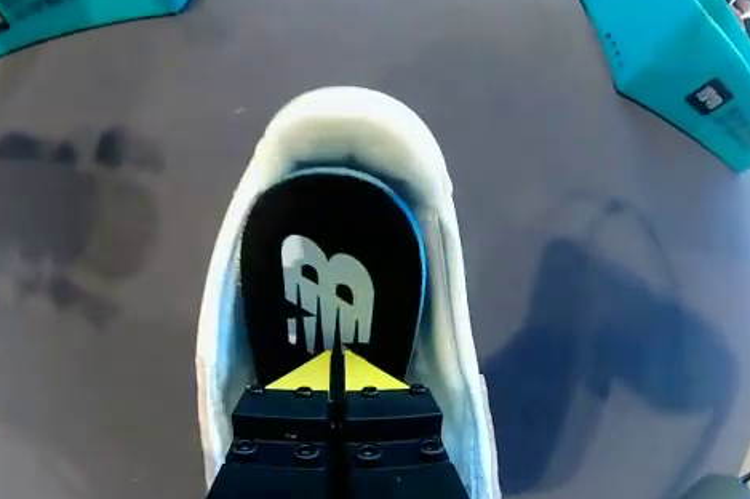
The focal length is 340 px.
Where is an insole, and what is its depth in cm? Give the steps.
Pixel: (333, 261)
Opposite edges: (240, 279), (424, 270)
Span in pixels = sqrt((424 - 240)^2 + (279 - 270)^2) = 184 px
Real span ≈ 5.7 cm
Distance = focal length * real span / span in pixels = 340 * 5.7 / 184 = 10.5 cm
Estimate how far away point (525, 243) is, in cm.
19.1
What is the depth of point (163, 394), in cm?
16.7
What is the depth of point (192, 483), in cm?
15.5
